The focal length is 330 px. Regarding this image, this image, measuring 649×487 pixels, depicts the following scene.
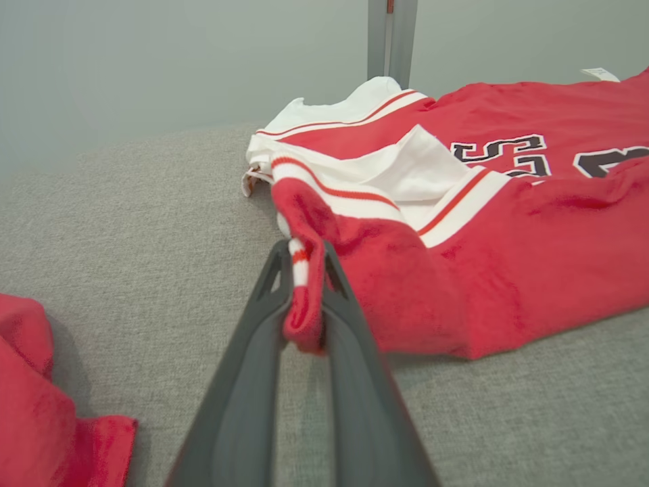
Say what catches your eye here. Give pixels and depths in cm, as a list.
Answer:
- cloth [535,222]: 17.8 cm

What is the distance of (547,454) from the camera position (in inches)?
4.70

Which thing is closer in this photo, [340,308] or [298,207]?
[340,308]

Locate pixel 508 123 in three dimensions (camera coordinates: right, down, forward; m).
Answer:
(0.141, -0.093, 0.264)

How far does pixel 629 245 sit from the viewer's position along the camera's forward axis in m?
0.166

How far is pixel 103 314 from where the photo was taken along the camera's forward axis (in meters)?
0.165

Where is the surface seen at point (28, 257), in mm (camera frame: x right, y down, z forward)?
(-200, 10, 202)

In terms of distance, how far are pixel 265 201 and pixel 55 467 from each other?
0.166m

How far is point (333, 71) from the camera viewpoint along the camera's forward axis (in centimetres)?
59.8

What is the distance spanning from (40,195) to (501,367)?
0.355 m

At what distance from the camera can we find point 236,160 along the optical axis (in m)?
0.266

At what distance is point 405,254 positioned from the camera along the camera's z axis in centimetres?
12.4

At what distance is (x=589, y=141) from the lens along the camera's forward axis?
241 mm

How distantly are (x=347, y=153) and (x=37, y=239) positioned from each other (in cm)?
23.4

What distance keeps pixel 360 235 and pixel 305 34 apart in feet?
1.830

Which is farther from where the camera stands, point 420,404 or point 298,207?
point 420,404

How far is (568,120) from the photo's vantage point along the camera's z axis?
267 millimetres
